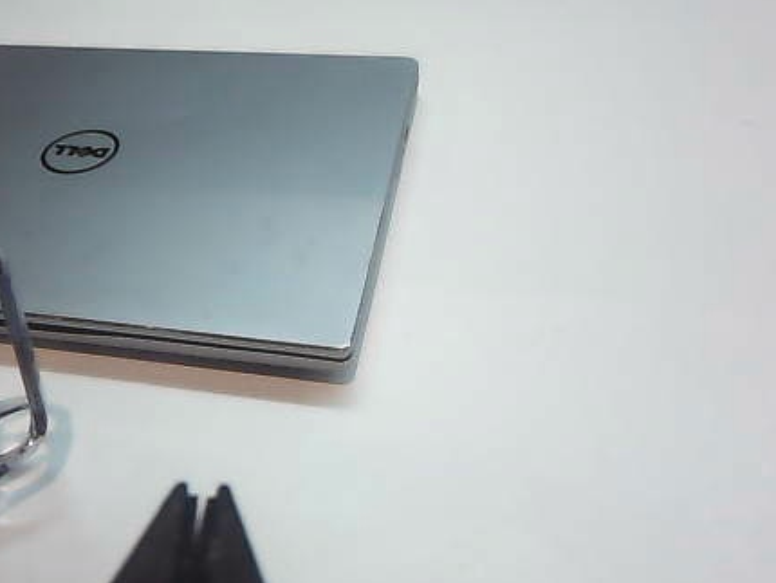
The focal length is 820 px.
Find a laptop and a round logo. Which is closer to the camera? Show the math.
Laptop: pixel (184, 206), depth ≈ 37.8 cm
Round logo: pixel (76, 152), depth ≈ 42.4 cm
Compare the depths: 37.8 < 42.4
Answer: laptop
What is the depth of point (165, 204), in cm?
38.1
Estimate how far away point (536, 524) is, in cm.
25.9
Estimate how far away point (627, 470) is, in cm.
27.1
